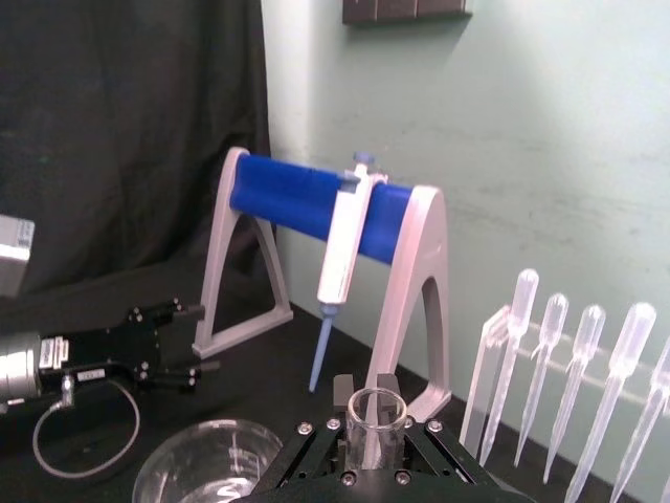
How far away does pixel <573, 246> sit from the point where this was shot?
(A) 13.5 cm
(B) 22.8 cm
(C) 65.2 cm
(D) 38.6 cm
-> C
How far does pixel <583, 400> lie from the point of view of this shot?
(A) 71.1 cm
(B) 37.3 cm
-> A
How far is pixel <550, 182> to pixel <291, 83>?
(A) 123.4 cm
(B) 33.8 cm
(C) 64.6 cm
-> C
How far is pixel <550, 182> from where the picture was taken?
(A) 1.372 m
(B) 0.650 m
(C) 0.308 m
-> B
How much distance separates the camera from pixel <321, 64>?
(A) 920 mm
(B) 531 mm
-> A
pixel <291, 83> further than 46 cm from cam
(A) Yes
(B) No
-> A
